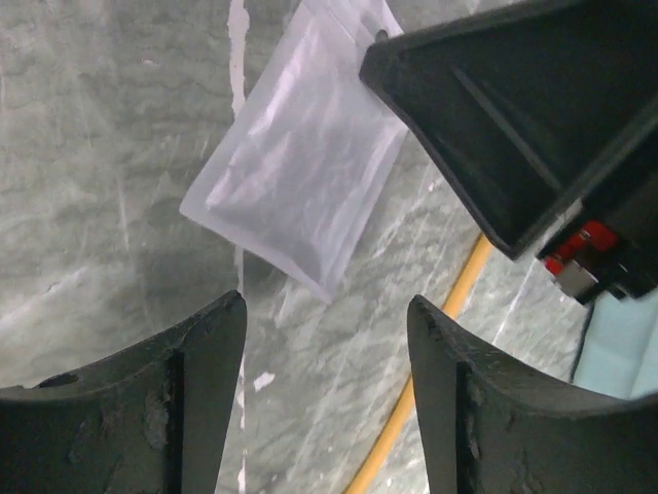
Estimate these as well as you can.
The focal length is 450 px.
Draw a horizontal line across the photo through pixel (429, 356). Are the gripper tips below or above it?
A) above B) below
A
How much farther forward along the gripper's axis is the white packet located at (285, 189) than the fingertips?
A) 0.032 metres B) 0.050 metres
A
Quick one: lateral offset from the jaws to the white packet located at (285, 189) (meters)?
0.014 metres to the left.
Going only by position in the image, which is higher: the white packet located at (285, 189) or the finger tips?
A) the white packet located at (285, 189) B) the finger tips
A
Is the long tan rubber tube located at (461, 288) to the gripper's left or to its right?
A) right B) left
A
